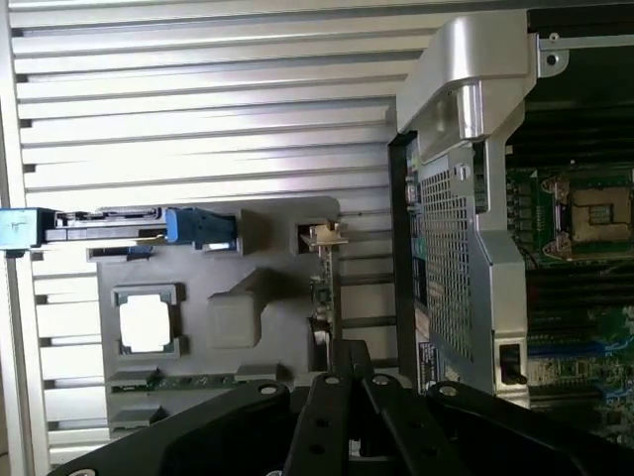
depth of pixel (247, 248) about 12.5 inches
depth of pixel (603, 99) about 12.4 inches
depth of pixel (216, 163) about 13.8 inches
